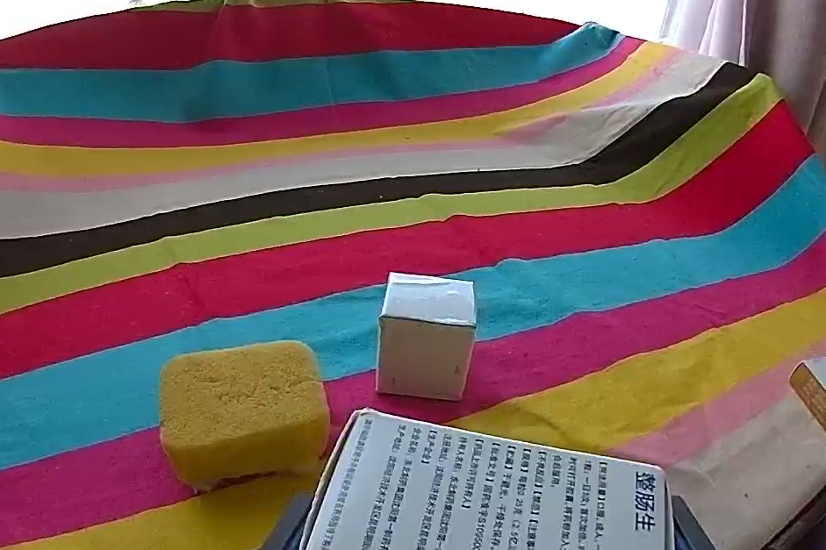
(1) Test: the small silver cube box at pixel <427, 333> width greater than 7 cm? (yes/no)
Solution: No.
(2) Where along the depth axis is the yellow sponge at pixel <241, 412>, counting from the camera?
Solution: 18.3 cm.
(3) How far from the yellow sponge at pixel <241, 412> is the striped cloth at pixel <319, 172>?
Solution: 30.2 cm.
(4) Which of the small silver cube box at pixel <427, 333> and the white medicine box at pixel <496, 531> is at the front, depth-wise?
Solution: The white medicine box.
